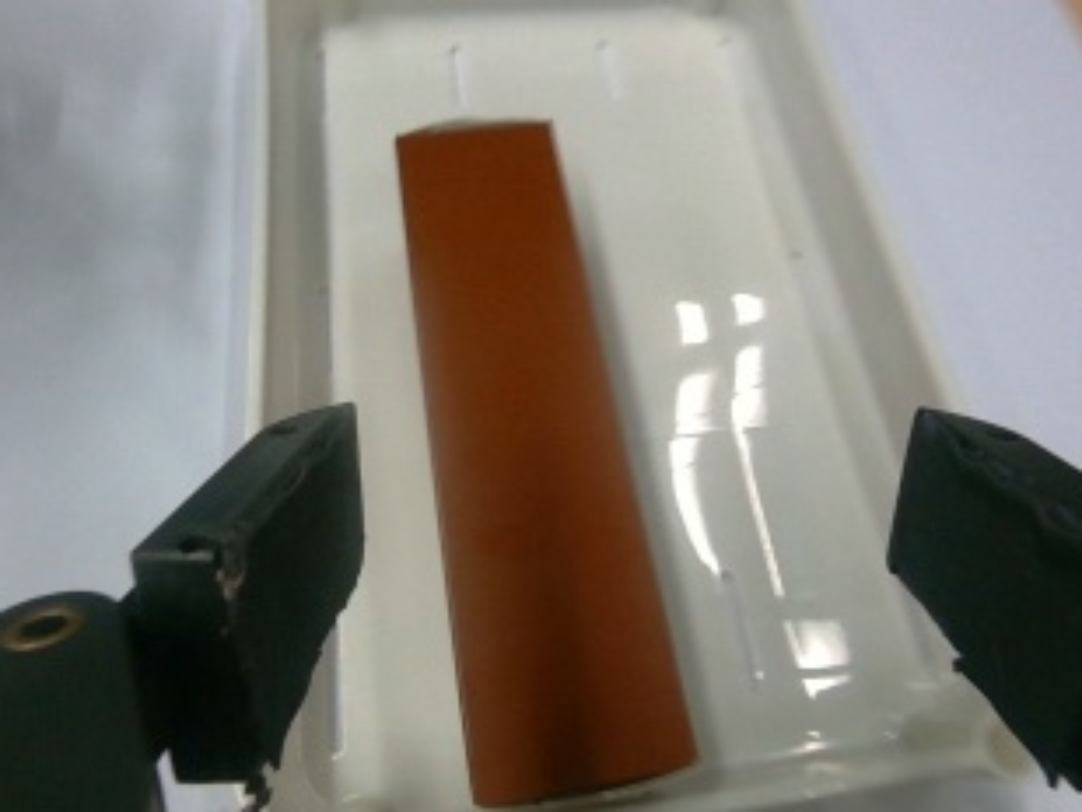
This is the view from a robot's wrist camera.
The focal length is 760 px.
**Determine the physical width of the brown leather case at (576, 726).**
1.8 inches

